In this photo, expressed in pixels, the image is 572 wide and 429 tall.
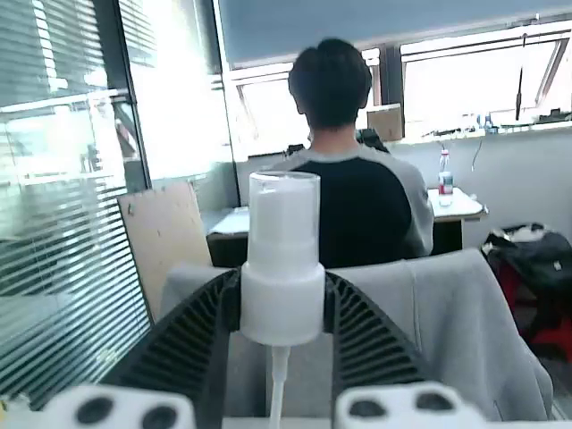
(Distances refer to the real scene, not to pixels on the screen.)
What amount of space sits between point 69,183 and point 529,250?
7.192 ft

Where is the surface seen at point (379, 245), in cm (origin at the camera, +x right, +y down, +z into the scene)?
(22.2, 7.9, 104.2)

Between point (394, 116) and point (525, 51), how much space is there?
96.0 centimetres

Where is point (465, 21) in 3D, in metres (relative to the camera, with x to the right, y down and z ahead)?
(1.042, -1.178, 2.457)

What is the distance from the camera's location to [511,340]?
572mm

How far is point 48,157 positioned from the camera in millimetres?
1104

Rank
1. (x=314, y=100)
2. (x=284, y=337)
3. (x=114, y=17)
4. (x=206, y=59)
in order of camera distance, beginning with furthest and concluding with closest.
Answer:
(x=206, y=59) → (x=114, y=17) → (x=314, y=100) → (x=284, y=337)

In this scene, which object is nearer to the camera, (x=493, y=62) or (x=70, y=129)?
(x=70, y=129)

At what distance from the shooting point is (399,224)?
1036 millimetres

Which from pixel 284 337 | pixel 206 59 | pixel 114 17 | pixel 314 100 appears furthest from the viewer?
pixel 206 59

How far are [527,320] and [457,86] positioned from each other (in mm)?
1580

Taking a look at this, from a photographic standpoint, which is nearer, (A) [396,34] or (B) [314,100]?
(B) [314,100]

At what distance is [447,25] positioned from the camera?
2474 mm

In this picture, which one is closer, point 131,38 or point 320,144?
point 320,144

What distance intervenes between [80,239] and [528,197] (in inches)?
107.19

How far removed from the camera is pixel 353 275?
0.558 metres

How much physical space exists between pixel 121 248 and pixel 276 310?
4.518 ft

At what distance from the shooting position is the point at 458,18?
8.040 feet

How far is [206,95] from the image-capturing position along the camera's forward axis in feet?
7.335

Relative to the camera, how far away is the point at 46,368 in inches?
40.56

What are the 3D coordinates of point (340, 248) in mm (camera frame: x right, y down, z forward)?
(122, 88, 1037)

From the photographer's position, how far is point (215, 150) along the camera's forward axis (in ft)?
7.507

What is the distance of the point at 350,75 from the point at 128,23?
1018 millimetres
